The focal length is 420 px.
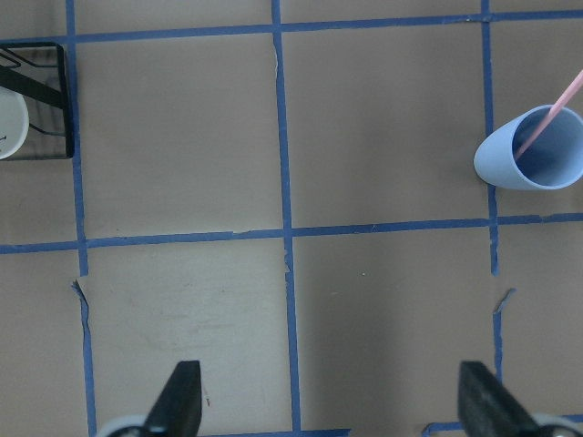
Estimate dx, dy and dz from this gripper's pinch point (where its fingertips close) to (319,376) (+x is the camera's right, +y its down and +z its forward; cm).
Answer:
(1.7, 12.5, 33.3)

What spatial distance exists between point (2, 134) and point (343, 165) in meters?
0.355

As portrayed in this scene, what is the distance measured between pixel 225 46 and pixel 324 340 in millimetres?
360

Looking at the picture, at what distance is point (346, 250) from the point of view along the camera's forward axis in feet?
1.614

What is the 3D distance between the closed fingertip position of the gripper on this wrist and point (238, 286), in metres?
0.341

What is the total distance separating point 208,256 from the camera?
1.613 feet

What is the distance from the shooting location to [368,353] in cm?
49.3

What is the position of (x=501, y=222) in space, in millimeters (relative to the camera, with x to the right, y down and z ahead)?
(242, 3, 492)

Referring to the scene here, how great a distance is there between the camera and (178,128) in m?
0.490

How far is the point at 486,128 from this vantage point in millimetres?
491

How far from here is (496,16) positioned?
488 millimetres

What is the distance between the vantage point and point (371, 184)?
1.611 ft

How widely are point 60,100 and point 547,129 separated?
0.524m

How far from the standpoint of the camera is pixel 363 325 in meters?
0.493

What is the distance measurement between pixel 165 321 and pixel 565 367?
471 mm

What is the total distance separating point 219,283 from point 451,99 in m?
0.343

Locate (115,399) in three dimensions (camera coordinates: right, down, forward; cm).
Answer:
(-20.9, 21.0, 49.4)

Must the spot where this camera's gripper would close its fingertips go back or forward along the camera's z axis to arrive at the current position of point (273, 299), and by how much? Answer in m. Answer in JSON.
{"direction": "forward", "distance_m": 0.332}

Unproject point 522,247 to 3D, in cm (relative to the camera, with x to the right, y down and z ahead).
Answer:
(26.6, 3.1, 49.2)

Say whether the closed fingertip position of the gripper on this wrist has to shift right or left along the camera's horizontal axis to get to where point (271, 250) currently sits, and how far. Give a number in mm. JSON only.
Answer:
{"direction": "left", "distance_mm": 39}

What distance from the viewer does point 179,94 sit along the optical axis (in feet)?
1.604

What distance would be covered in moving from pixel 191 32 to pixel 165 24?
0.032m
